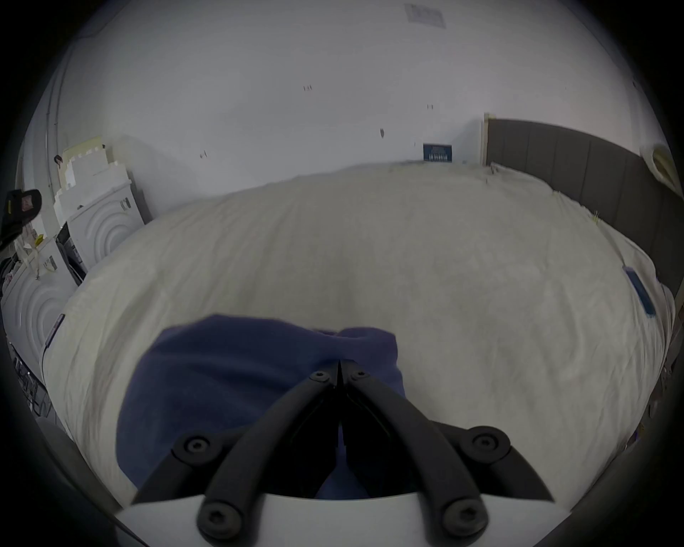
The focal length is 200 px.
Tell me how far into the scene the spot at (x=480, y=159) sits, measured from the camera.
Roughly 86.6 centimetres
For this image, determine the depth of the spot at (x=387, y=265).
Roughly 24.8 centimetres
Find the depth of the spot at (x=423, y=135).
Roughly 83.7 centimetres
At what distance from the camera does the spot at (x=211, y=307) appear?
Roughly 21.8 centimetres
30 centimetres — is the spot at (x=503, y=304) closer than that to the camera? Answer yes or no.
Yes
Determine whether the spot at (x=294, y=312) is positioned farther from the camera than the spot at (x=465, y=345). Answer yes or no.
Yes
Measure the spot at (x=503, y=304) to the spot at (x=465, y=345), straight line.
Roughly 7.8 centimetres
